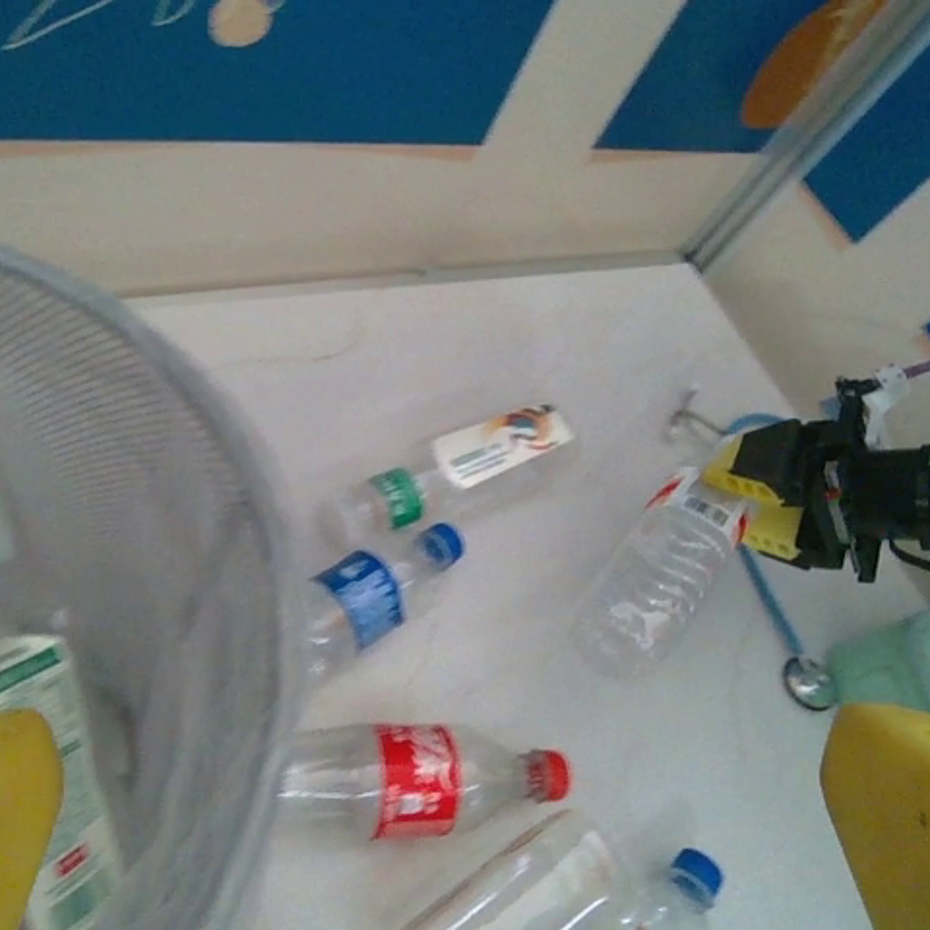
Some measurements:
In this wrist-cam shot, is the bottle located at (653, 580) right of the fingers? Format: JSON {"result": true}
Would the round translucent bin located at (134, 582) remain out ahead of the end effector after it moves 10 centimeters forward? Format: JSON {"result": true}
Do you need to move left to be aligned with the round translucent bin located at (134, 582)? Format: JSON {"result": true}
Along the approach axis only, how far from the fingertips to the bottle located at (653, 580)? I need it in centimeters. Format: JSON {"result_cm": 36.1}
